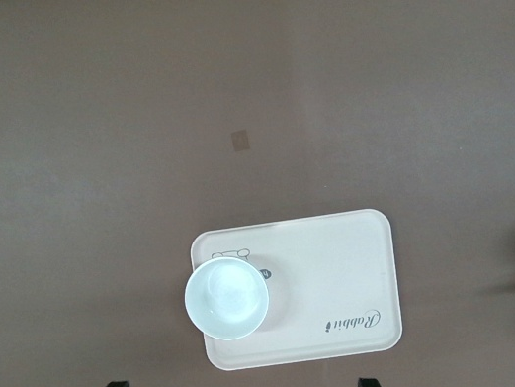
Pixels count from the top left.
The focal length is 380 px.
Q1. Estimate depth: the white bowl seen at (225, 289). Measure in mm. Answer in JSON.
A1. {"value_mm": 578}

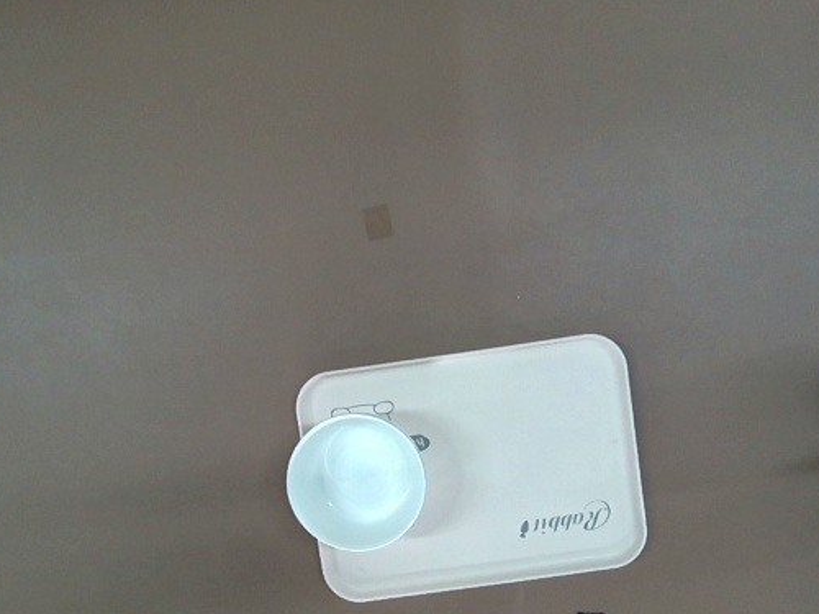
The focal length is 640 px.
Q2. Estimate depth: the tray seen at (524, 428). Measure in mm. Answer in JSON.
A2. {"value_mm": 586}

